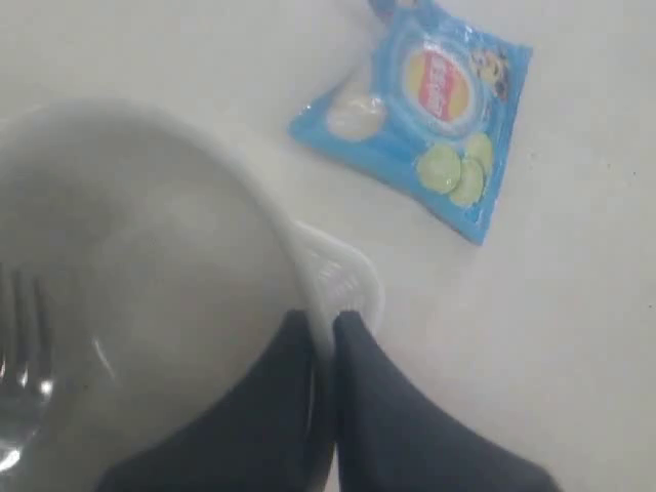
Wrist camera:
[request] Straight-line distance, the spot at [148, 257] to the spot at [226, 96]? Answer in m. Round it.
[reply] 0.16 m or so.
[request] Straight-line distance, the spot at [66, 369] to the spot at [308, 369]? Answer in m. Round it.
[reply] 0.10 m or so.
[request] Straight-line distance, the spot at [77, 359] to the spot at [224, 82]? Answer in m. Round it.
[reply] 0.19 m or so.
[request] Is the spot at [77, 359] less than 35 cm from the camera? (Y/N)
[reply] Y.
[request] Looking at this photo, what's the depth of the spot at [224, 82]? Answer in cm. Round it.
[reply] I'd estimate 29 cm.
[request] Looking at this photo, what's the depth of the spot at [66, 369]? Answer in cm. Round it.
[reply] 16 cm or so.
